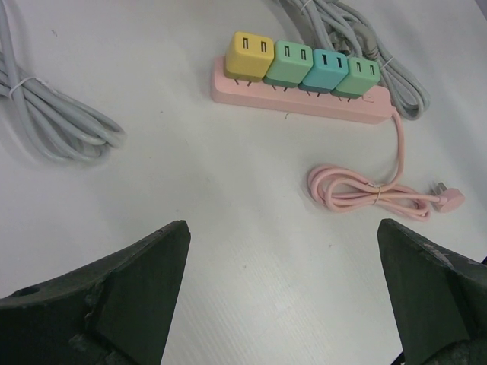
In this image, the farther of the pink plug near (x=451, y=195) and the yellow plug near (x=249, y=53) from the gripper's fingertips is the pink plug.
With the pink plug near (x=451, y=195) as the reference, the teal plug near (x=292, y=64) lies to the left in the picture.
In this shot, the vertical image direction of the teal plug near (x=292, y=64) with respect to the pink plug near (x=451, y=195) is up.
